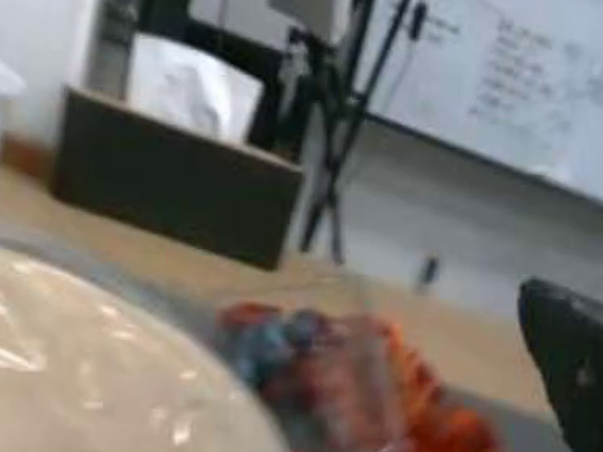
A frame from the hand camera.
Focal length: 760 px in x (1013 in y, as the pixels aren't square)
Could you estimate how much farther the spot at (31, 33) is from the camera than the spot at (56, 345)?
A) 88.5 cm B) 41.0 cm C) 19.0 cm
B
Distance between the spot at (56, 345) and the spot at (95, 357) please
1.7 cm.
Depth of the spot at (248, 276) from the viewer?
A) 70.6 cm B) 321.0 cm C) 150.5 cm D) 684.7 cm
A
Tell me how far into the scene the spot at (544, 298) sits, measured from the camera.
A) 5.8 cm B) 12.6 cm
B
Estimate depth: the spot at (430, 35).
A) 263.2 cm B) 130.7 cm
A
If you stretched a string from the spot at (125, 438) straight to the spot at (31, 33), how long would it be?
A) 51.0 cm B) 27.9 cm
A
